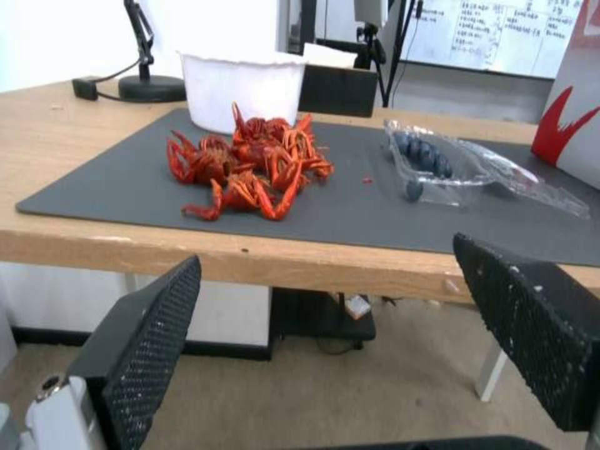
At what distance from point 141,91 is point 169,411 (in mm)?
770

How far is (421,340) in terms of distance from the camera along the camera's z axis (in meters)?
1.32

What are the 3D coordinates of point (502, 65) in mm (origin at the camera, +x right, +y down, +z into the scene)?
(1611, -969, 2391)

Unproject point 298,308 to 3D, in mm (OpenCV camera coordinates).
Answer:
(-6, 255, 1283)

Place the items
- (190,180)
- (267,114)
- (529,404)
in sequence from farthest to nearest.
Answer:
1. (529,404)
2. (267,114)
3. (190,180)

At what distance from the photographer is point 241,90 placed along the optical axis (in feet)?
1.50

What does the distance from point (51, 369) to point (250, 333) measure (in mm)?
728

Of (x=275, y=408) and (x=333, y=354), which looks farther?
(x=333, y=354)

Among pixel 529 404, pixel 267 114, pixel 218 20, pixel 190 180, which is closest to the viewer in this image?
pixel 190 180

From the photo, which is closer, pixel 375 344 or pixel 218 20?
pixel 218 20

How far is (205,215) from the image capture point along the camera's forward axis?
0.27 m

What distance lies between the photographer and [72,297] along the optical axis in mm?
1111

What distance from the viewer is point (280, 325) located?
121.0 centimetres

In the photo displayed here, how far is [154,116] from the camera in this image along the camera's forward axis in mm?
559

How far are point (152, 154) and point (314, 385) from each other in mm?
911

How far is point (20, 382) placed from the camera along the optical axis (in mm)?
1056

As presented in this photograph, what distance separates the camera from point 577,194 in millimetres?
412

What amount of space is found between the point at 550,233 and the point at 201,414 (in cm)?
101.3

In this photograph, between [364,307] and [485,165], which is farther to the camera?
[364,307]

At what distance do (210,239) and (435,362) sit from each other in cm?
123.7

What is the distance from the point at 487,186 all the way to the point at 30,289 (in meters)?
1.43

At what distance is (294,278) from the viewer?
0.814 feet

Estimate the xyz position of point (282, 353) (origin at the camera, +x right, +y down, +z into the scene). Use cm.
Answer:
(-6.8, 37.6, 121.1)
